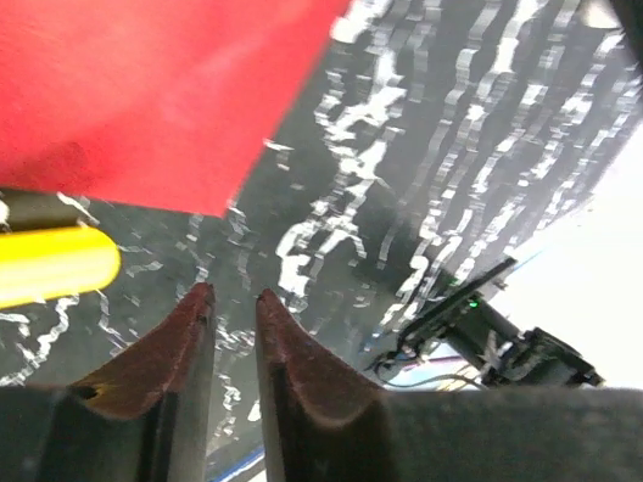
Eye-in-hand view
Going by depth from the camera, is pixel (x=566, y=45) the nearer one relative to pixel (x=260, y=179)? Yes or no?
No.
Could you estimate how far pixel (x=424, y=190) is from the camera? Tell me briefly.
I'd say 13.1 inches.
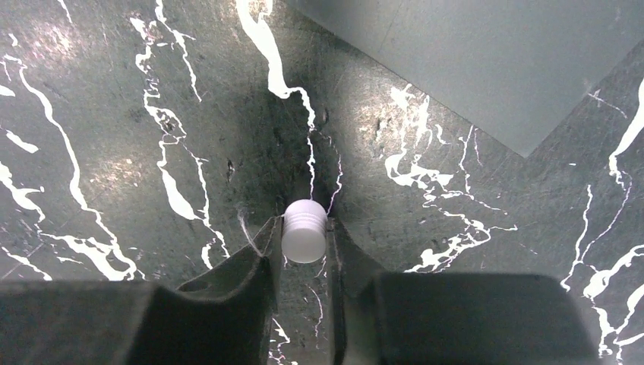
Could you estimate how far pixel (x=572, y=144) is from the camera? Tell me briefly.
I'd say 5.5 inches.
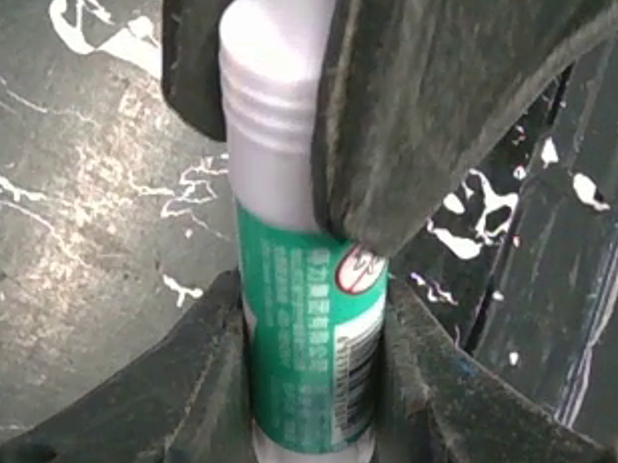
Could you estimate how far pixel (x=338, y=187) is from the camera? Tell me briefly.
I'd say 3.4 inches.
